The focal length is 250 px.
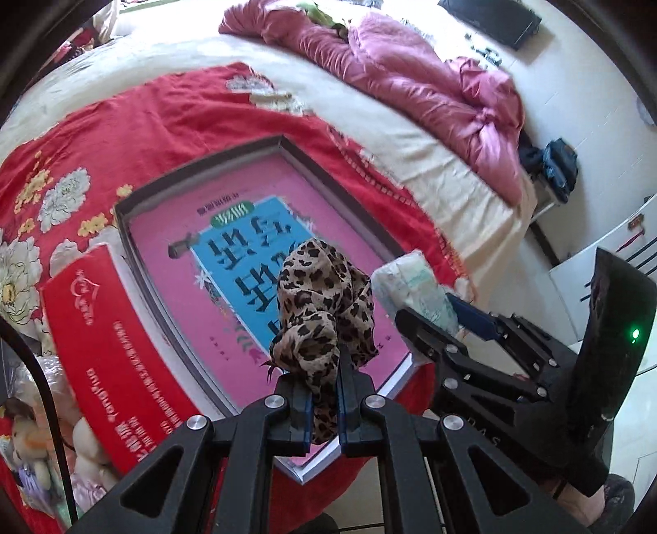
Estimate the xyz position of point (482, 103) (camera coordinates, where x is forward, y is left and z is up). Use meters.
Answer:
(0.483, -0.459, 0.538)

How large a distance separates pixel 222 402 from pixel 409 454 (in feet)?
0.515

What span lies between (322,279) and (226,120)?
0.336 meters

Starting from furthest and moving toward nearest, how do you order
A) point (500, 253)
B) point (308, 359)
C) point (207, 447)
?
point (500, 253) → point (308, 359) → point (207, 447)

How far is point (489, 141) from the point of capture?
0.470 metres

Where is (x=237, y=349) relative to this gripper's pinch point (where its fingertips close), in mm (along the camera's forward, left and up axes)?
(69, 74, -18)

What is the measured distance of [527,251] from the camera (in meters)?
1.427

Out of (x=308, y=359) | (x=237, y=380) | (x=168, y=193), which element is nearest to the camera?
(x=308, y=359)

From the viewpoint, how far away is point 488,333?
0.520 ft

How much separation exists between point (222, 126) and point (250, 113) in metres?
0.049

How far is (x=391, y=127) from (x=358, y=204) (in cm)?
31.9

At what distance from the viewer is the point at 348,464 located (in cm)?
18.8

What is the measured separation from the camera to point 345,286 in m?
0.123

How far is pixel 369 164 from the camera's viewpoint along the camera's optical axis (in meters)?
0.334

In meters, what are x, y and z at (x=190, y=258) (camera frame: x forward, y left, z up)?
(0.215, 0.129, 0.027)

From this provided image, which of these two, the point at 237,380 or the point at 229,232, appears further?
the point at 229,232

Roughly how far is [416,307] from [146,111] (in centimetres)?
50.4

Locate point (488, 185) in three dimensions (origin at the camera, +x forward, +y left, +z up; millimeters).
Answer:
(497, -405, 255)

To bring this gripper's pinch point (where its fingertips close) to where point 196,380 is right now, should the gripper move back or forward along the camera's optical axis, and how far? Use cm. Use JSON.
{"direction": "forward", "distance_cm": 2.1}

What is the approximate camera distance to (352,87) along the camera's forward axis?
51.0 cm

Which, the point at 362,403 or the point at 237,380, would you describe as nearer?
the point at 362,403

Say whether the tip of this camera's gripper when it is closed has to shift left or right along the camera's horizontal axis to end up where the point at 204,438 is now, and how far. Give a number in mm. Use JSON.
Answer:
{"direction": "left", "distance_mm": 37}

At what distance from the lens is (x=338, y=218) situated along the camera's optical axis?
289 millimetres

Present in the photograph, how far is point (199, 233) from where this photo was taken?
0.227 metres

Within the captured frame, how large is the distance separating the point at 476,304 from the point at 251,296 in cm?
31.0

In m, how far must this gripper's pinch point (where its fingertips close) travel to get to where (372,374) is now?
0.114

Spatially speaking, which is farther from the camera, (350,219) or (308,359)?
(350,219)
